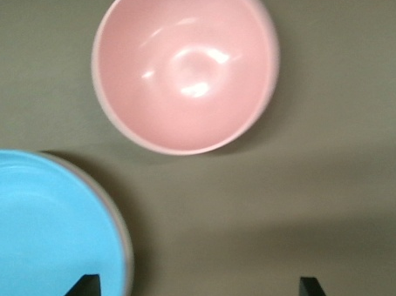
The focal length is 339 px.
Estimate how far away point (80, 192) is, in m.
0.301
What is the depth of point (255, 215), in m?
0.308
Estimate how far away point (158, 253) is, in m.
0.319
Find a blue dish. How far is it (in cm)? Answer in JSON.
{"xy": [22, 248], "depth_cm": 31.4}
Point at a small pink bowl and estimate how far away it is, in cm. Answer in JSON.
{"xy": [185, 57], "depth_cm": 29.2}
